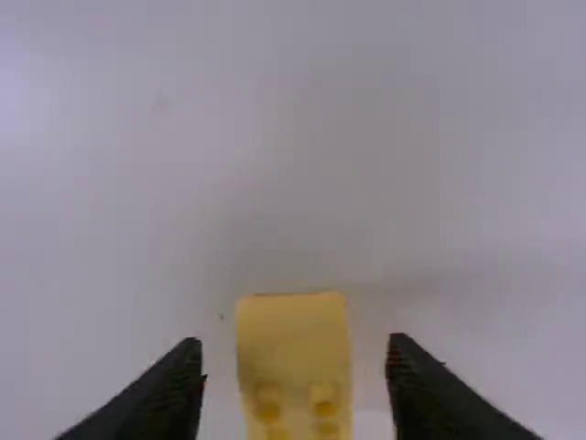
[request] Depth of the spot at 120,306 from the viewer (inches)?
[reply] 5 inches.
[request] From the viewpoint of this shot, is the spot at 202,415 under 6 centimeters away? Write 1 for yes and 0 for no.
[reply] 0
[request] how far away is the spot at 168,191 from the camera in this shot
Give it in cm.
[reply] 10 centimeters.
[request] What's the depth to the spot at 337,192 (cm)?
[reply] It's roughly 10 centimeters from the lens.
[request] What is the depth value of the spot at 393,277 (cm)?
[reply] I'd estimate 11 centimeters.
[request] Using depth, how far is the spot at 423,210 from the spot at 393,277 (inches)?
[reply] Roughly 1 inch in a straight line.
